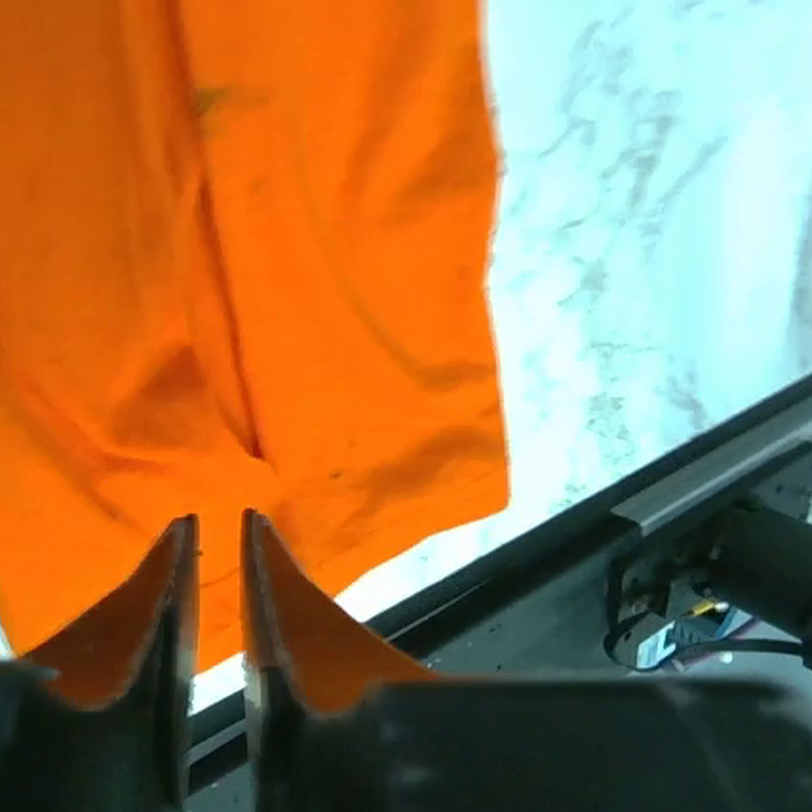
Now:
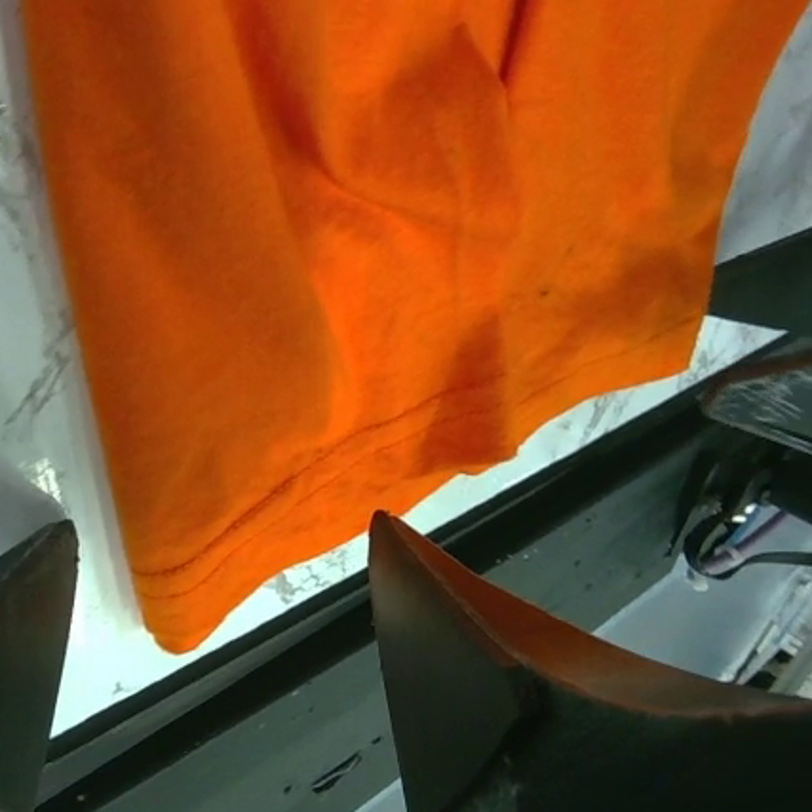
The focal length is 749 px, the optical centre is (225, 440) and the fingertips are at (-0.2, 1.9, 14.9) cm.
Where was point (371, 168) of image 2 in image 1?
[139, 439]
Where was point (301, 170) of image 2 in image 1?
[91, 447]
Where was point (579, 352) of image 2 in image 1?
[382, 512]
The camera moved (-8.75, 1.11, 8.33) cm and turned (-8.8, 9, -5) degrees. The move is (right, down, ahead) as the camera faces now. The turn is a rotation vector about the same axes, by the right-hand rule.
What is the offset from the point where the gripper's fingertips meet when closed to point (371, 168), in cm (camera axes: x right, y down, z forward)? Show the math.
In image 1: (139, 439)
Lens distortion: small
Corrected for the turn = (139, 439) rotated by (8.8, -9, 5) degrees = (20, 308)
Shift in x = 20 − 371 = -351 px
Pixels from centre = 20 − 225 = -205 px
Depth = (focal length × move right − pixels from centre × move ahead) ÷ shift = (749 × (-8.75) − (-205) × 8.33) ÷ (-351) = (-6553.75 − (-1707.65)) ÷ (-351) = -4846.1 ÷ (-351) = 13.8 cm
Right of the camera = (x − centre x) × depth ÷ focal length = (371 − 225) × 13.8 ÷ 749 = 2.7 cm
Down from the camera = (y − centre y) × depth ÷ focal length = (168 − 440) × 13.8 ÷ 749 = -5.0 cm
From the fingertips = (right, down, depth) − fingertips = (2.7, -5.0, 13.8) − (-0.2, 1.9, 14.9) = (2.9, -6.9, -1.1) cm
If I closed now, would that point be between the fingertips? no
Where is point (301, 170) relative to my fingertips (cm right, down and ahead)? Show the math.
In image 1: (91, 447)
Lens distortion: small
Corrected for the turn = (91, 447) rotated by (8.8, -9, 5) degrees = (-32, 311)
Shift in x = -32 − 301 = -333 px
Pixels from centre = -32 − 225 = -257 px
Depth = (focal length × move right − pixels from centre × move ahead) ÷ shift = (749 × (-8.75) − (-257) × 8.33) ÷ (-333) = (-6553.75 − (-2140.81)) ÷ (-333) = -4412.94 ÷ (-333) = 13.3 cm
Right of the camera = (x − centre x) × depth ÷ focal length = (301 − 225) × 13.3 ÷ 749 = 1.3 cm
Down from the camera = (y − centre y) × depth ÷ focal length = (170 − 440) × 13.3 ÷ 749 = -4.8 cm
From the fingertips = (right, down, depth) − fingertips = (1.3, -4.8, 13.3) − (-0.2, 1.9, 14.9) = (1.5, -6.7, -1.6) cm
If I closed now, would that point be between the fingertips? no
